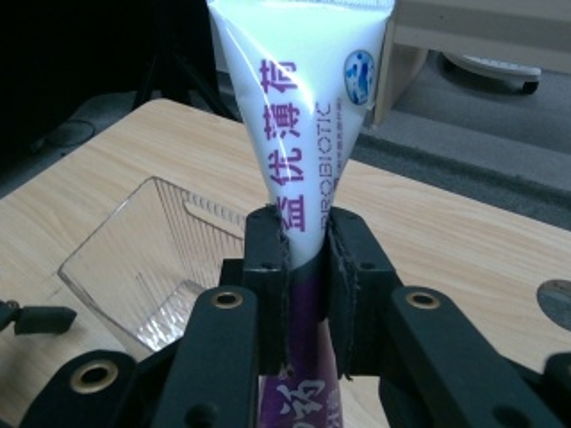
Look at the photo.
The surface at (86, 74) lies at roughly 1.522 meters from the camera.
The surface at (129, 334) lies at roughly 0.219 meters from the camera.
The surface at (49, 314) lies at roughly 0.291 meters from the camera.
The surface at (502, 75) lies at roughly 1.592 meters from the camera.
The surface at (348, 193) lies at roughly 0.415 meters from the camera.
